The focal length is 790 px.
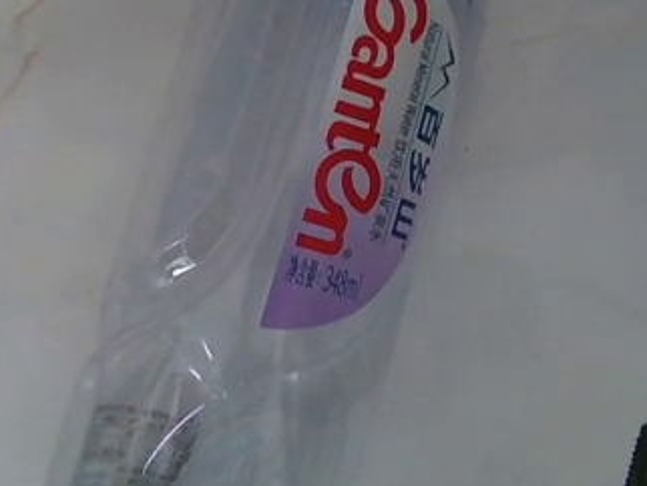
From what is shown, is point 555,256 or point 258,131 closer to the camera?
point 258,131

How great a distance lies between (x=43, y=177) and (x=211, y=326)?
0.086 meters

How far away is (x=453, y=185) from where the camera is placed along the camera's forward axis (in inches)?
6.94

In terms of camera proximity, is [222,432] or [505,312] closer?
[222,432]

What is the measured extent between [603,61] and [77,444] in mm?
147

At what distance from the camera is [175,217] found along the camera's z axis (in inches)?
5.48

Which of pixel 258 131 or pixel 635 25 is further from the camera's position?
pixel 635 25

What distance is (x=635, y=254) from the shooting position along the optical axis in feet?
0.556

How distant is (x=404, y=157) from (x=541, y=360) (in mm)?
62

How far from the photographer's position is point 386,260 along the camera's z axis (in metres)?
0.134

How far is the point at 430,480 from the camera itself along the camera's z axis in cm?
17.2

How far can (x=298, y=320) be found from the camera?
0.128 metres

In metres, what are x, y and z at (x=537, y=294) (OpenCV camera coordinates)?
(0.044, 0.010, 0.172)

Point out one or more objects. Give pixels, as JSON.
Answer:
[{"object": "clear plastic bottle", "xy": [268, 278]}]

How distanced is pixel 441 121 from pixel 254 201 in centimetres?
3.6

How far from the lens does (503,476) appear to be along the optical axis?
0.170m

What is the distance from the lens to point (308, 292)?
128 millimetres

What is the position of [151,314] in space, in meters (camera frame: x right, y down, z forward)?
(-0.030, 0.012, 0.137)
